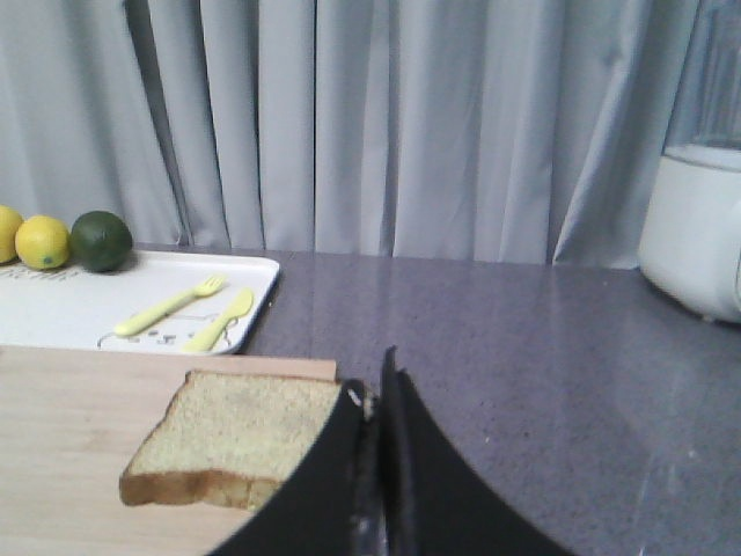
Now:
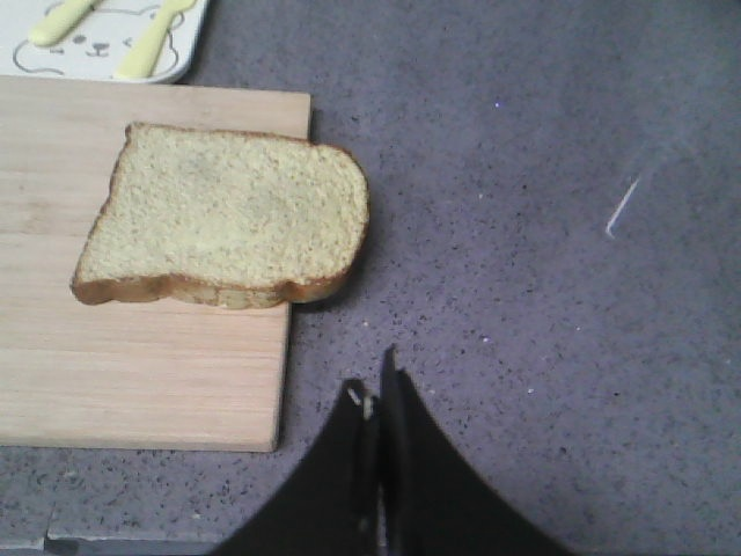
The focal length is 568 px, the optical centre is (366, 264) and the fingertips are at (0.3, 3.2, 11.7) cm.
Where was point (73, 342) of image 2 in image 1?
[108, 534]
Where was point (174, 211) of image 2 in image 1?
[218, 426]
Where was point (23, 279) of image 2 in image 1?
[75, 485]
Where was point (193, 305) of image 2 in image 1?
[224, 508]
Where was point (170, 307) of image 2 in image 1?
[203, 510]
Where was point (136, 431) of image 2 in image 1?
out of view
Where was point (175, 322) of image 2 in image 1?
[205, 521]
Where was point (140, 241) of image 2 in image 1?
[186, 446]
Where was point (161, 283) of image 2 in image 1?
[199, 480]
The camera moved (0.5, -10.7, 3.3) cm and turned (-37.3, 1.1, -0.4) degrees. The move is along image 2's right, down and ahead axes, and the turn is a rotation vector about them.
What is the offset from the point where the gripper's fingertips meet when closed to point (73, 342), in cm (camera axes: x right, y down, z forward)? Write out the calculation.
In image 1: (108, 534)
Lens distortion: small
Corrected for the turn = (108, 534) rotated by (37.3, -1.1, 0.4) degrees = (114, 143)
Shift in y = 143 - 342 = -199 px
Pixels from centre = 143 - 264 = -121 px
Depth = (focal length * move down - pixels from centre * move ahead) / shift = (568 * (-10.7) - (-121) * 3.3) / (-199) = (-6077.6 - (-399.3)) / (-199) = -5678.3 / (-199) = 28.5 cm
Right of the camera: about -14.5 cm
Down from the camera: about 3.9 cm
From the fingertips = (right, down, depth) - fingertips = (-14.5, 3.9, 28.5) - (0.3, 3.2, 11.7) = (-14.8, 0.7, 16.8) cm
If I closed now, would that point be between the fingertips? no
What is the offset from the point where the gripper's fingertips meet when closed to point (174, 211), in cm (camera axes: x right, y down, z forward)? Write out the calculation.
In image 1: (218, 426)
Lens distortion: small
Corrected for the turn = (218, 426) rotated by (37.3, -1.1, 0.4) degrees = (201, 40)
Shift in y = 40 - 211 = -171 px
Pixels from centre = 40 - 264 = -224 px
Depth = (focal length * move down - pixels from centre * move ahead) / shift = (568 * (-10.7) - (-224) * 3.3) / (-171) = (-6077.6 - (-739.2)) / (-171) = -5338.4 / (-171) = 31.2 cm
Right of the camera = (x - centre x) * depth / focal length = (174 - 366) * 31.2 / 568 = -10.5 cm
Down from the camera = (y - centre y) * depth / focal length = (211 - 264) * 31.2 / 568 = -2.9 cm
From the fingertips = (right, down, depth) - fingertips = (-10.5, -2.9, 31.2) - (0.3, 3.2, 11.7) = (-10.8, -6.1, 19.5) cm
If I closed now, would that point be between the fingertips? no
